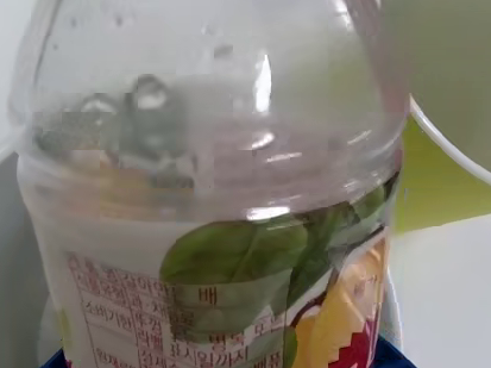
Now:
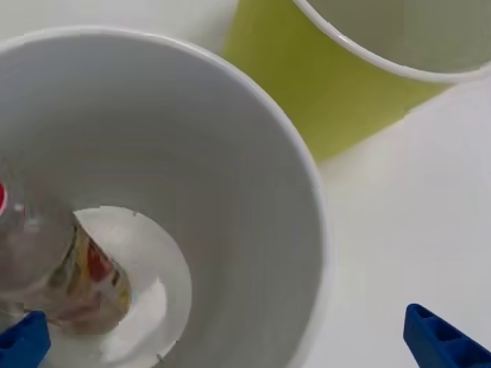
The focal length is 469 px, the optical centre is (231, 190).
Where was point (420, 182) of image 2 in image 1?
[477, 270]
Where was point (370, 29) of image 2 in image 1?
[454, 106]
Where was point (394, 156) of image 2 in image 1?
[454, 237]
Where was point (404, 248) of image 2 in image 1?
[451, 339]
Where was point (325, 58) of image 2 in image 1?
[416, 154]
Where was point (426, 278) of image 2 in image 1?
out of view
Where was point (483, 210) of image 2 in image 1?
out of view
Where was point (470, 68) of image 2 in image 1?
out of view
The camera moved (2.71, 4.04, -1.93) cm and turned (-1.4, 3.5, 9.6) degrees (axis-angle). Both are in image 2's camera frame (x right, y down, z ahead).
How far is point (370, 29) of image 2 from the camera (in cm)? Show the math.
Match in image 1: (454, 106)
Lens distortion: small
Without the rotation = (454, 106) rotated by (1.4, -3.5, -9.6) degrees = (404, 63)
Disparity in x = 404 - 370 = 34 px
Pixels from centre = 404 - 231 = 173 px
Depth = (focal length · move right - pixels from centre · move ahead) / disparity = (469 · 2.71 - 173 · (-1.93)) / 34 = (1270.99 - (-333.89)) / 34 = 1604.88 / 34 = 47.2 cm
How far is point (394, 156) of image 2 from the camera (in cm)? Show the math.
Match in image 1: (454, 237)
Lens distortion: small
Without the rotation = (454, 237) rotated by (1.4, -3.5, -9.6) degrees = (423, 190)
Disparity in y = 190 - 156 = 34 px
Pixels from centre = 190 - 190 = 0 px
Depth = (focal length · move down - pixels from centre · move ahead) / disparity = (469 · 4.04 - 0 · (-1.93)) / 34 = (1894.76 - 0) / 34 = 1894.76 / 34 = 55.7 cm
